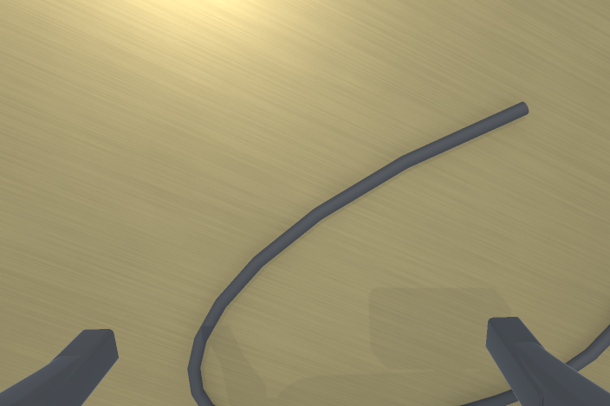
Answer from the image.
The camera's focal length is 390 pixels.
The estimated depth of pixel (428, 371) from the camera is twenty centimetres.
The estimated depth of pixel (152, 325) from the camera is eighteen centimetres.
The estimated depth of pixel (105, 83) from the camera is sixteen centimetres.
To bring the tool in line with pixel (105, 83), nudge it left.
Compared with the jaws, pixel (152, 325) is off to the left.
